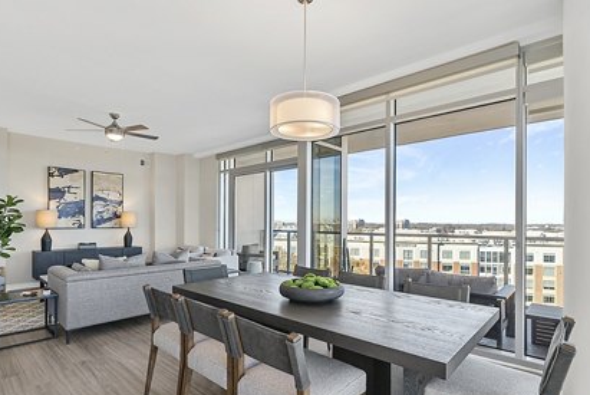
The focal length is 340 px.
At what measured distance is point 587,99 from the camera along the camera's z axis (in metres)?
2.25

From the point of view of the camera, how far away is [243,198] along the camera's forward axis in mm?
7445

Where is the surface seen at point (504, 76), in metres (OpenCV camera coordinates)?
(2.00, -1.13, 3.28)

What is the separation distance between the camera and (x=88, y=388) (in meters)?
2.56

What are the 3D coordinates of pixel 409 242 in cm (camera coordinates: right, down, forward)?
(131, 52, 381)

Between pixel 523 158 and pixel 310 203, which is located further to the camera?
pixel 310 203

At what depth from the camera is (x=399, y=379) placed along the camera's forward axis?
1.74 metres

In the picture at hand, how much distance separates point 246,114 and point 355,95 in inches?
70.2

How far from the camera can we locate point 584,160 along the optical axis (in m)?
2.24

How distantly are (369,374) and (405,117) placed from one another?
2776mm

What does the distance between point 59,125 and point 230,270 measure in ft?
12.3

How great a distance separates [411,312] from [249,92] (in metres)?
3.39

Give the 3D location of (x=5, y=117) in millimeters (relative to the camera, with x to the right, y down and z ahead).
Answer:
(-4442, -1205, 5528)

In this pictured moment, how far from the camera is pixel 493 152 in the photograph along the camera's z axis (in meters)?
3.28

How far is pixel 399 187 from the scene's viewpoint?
3.92 m

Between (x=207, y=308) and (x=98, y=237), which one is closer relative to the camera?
(x=207, y=308)

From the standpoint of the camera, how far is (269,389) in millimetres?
1597

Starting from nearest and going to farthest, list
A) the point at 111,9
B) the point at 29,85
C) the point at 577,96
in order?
the point at 577,96 → the point at 111,9 → the point at 29,85

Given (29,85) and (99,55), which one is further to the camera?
(29,85)

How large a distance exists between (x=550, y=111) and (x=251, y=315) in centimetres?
302

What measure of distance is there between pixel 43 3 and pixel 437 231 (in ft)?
12.9

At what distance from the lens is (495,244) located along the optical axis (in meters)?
3.29

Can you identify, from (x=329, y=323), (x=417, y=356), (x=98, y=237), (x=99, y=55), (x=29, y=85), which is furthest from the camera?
(x=98, y=237)
